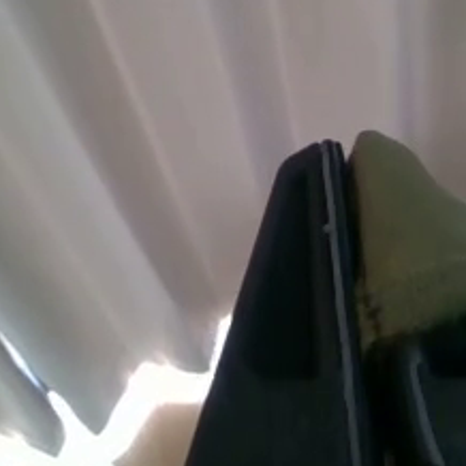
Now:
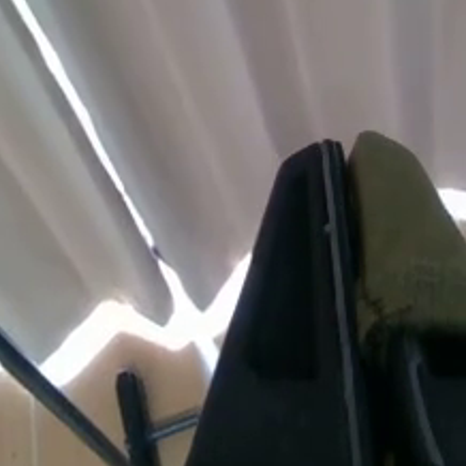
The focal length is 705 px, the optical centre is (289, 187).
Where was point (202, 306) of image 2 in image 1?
[96, 429]
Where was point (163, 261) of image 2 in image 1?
[48, 389]
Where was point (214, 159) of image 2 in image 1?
[88, 279]
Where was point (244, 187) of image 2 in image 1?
[124, 303]
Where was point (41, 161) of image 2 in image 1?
out of view
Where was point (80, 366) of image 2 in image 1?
out of view
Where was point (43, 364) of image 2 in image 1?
out of view
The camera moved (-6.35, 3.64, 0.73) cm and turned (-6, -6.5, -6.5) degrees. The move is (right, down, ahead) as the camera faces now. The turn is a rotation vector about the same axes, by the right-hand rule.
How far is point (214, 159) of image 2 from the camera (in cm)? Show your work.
Same point in image 1: (88, 279)
Lens distortion: small
Without the rotation = (88, 279) rotated by (6, 6.5, 6.5) degrees = (168, 185)
Parallax in x = 168 - 214 = -46 px
Pixels from centre = 168 - 289 = -121 px
Depth = (focal length * move right - pixels from centre * move ahead) / parallax = (705 * (-6.35) - (-121) * 0.73) / (-46) = (-4476.75 - (-88.33)) / (-46) = -4388.42 / (-46) = 95.4 cm
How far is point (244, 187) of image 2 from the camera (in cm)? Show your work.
Same point in image 1: (124, 303)
Lens distortion: small
Without the rotation = (124, 303) rotated by (6, 6.5, 6.5) degrees = (200, 212)
Parallax in x = 200 - 244 = -44 px
Pixels from centre = 200 - 289 = -89 px
Depth = (focal length * move right - pixels from centre * move ahead) / parallax = (705 * (-6.35) - (-89) * 0.73) / (-44) = (-4476.75 - (-64.97)) / (-44) = -4411.78 / (-44) = 100.3 cm
